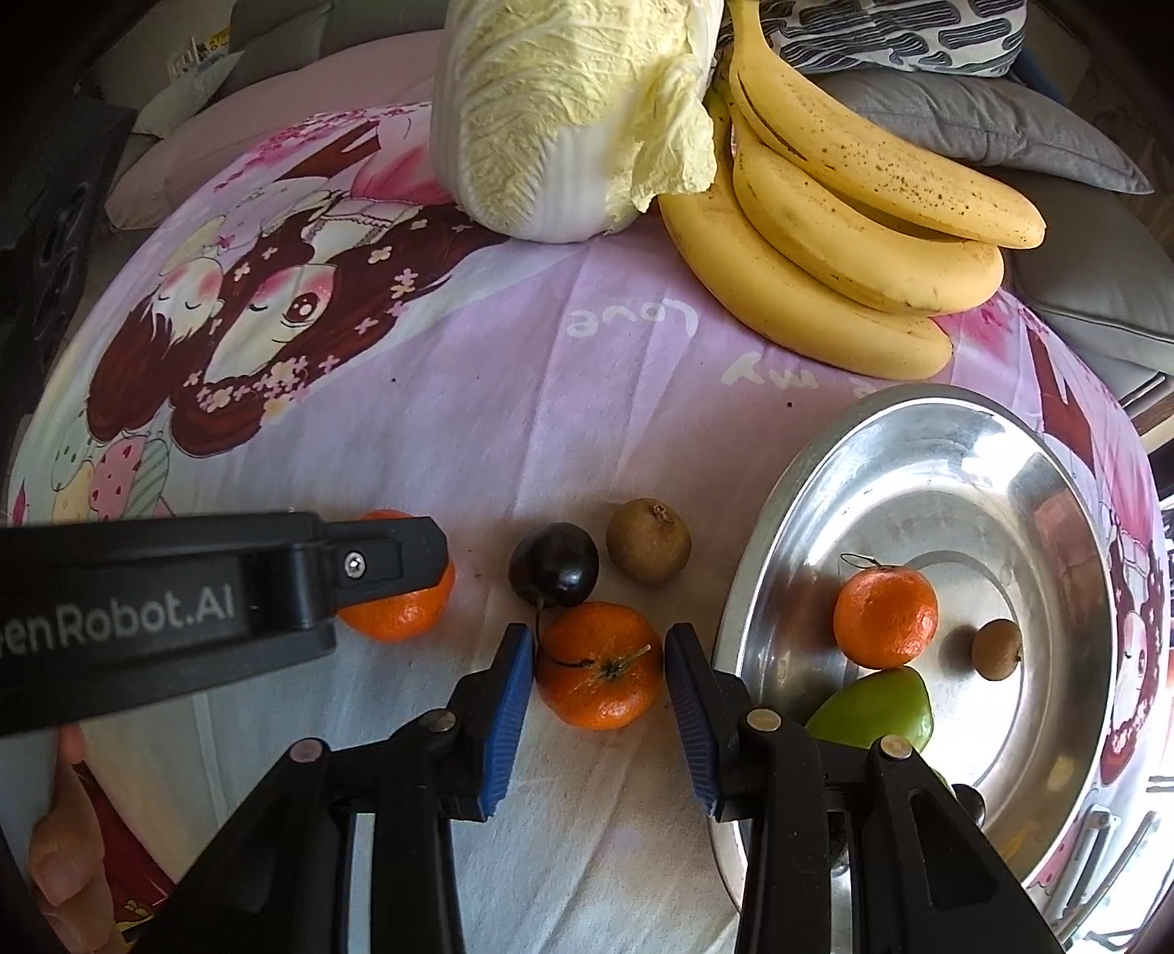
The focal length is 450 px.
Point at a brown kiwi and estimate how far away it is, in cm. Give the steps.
Position in the image: (650, 544)
Edge pixels: (616, 510), (678, 571)
Size in the image = √((678 − 616)² + (571 − 510)²) = 87 px
Real size ≈ 2.7 cm
Depth = focal length × real size ÷ size in the image = 450 × 2.7 ÷ 87 = 14.0 cm
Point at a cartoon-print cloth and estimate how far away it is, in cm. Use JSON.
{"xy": [320, 339], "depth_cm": 17.3}
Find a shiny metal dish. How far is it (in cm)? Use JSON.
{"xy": [931, 478], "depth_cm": 15.5}
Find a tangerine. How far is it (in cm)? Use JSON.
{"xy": [601, 657], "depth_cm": 11.8}
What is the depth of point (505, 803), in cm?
12.0
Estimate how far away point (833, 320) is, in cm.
15.9
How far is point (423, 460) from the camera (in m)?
0.15
